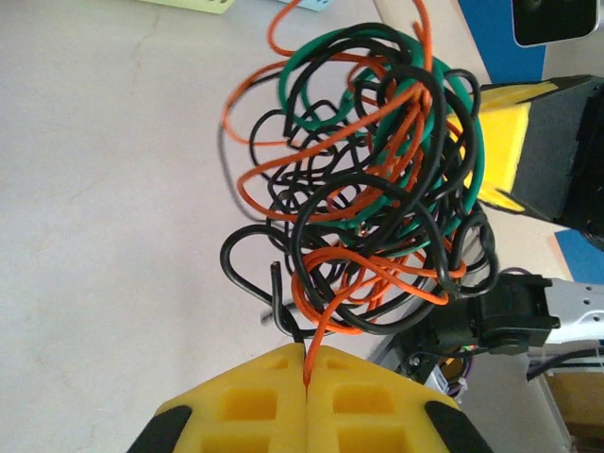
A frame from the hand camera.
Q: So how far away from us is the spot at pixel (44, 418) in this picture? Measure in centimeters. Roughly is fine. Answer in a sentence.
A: The distance between the lens and the spot at pixel (44, 418) is 21 cm.
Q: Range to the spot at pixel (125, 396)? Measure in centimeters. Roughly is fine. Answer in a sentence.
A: The camera is separated from the spot at pixel (125, 396) by 24 cm.
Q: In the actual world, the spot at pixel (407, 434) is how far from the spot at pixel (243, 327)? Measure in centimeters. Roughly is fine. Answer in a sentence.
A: The Euclidean distance from the spot at pixel (407, 434) to the spot at pixel (243, 327) measures 27 cm.
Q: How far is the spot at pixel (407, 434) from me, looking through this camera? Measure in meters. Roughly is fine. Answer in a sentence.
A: The spot at pixel (407, 434) appears at a camera distance of 0.06 m.
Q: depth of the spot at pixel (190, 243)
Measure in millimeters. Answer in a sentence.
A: The distance between the lens and the spot at pixel (190, 243) is 299 mm.
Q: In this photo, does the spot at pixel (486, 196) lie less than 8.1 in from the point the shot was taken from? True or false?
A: true
